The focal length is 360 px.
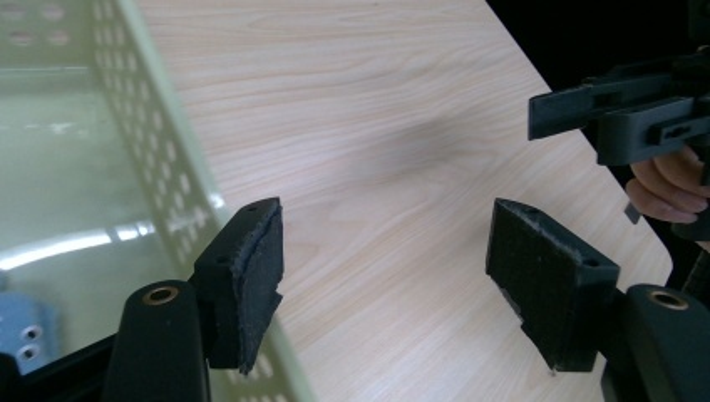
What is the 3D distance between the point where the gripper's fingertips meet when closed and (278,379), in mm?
66

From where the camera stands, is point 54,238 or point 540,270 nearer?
point 540,270

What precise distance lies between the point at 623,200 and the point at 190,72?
52.8cm

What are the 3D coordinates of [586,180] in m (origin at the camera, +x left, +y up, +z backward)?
(-0.290, 0.027, -0.452)

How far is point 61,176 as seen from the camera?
0.599 feet

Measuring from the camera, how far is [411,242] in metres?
0.275

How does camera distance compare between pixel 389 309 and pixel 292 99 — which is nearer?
pixel 389 309

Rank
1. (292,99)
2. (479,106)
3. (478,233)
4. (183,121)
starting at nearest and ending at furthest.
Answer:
(183,121) → (292,99) → (478,233) → (479,106)

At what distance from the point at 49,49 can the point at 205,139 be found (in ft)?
0.287

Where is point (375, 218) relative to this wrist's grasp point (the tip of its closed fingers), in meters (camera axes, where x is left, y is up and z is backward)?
(-0.006, -0.005, -0.155)

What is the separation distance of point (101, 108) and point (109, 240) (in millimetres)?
79

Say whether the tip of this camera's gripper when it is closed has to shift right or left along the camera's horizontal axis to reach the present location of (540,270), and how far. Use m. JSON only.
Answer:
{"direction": "right", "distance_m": 0.030}

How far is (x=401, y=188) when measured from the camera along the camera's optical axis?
293 mm

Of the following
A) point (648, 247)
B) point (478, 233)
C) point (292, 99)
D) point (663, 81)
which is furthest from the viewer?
point (648, 247)

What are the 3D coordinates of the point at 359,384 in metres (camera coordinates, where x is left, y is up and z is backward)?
(-0.002, -0.107, -0.212)

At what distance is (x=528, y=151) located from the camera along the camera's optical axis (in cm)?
41.3

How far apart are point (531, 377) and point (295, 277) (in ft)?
0.655

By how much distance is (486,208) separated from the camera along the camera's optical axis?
1.098 feet

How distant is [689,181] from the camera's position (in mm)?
211

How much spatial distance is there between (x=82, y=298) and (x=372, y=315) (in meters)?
0.156

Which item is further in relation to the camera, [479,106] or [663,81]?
[479,106]

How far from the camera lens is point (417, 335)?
0.244 m

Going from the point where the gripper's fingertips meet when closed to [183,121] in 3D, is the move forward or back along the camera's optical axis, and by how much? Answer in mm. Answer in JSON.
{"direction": "forward", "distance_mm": 25}

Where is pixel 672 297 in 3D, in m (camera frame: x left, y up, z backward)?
(-0.054, -0.016, -0.061)

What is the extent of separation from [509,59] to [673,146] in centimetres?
37.3

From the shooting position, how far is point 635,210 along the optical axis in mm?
477

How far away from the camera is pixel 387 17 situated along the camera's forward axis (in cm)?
38.8
